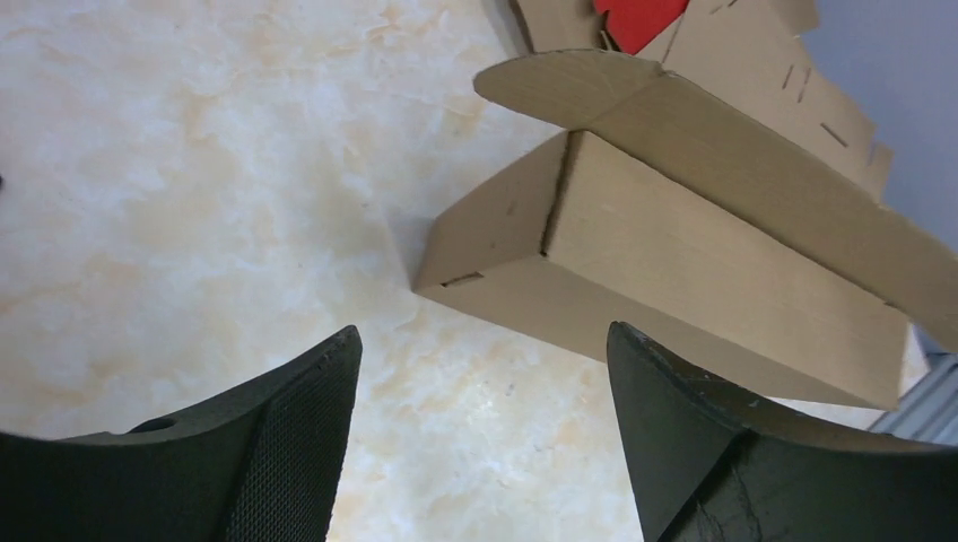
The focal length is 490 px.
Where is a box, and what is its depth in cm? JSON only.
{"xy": [580, 245], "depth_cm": 20.3}
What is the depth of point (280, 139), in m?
0.340
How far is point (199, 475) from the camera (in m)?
0.065
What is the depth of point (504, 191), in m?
0.259
